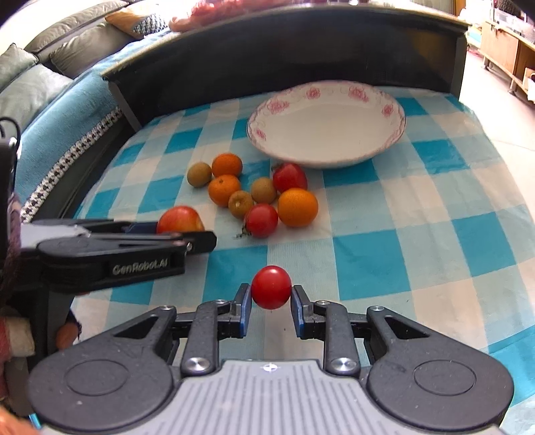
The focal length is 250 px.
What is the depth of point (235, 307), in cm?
10.3
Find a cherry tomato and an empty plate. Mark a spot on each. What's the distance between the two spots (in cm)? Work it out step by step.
Cherry tomato: pixel (271, 287), depth: about 12.8 cm
Empty plate: pixel (395, 134), depth: about 21.2 cm
Difference in the image plane: about 17.7 cm
Depth difference = 21.2 - 12.8 = 8.4 cm
Distance = sqrt(difference in the image plane^2 + depth difference^2) = sqrt(17.7^2 + 8.4^2) = 19.6 cm
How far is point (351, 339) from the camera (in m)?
0.069
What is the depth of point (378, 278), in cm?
17.3
